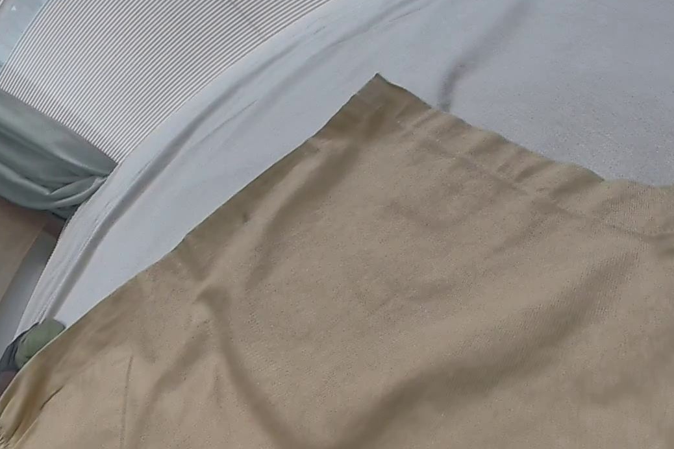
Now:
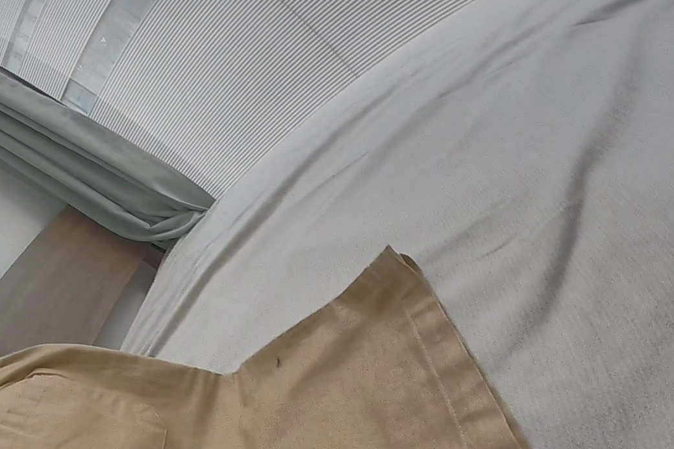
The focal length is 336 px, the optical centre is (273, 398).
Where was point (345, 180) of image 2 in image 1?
[239, 122]
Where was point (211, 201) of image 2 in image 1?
[113, 165]
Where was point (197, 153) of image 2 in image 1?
[101, 117]
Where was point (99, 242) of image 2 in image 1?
out of view
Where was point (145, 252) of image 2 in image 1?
[44, 221]
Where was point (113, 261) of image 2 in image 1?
[11, 232]
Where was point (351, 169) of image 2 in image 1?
[245, 113]
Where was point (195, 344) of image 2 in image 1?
[90, 294]
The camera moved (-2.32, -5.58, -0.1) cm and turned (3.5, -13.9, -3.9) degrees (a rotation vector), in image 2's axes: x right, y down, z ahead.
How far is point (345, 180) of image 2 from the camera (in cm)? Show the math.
Same point in image 1: (239, 122)
Lens distortion: too large to triangulate
Depth by eye ≈ 38.1 cm
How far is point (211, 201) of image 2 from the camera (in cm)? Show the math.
Same point in image 1: (113, 165)
Lens distortion: too large to triangulate
Depth by eye ≈ 121.1 cm
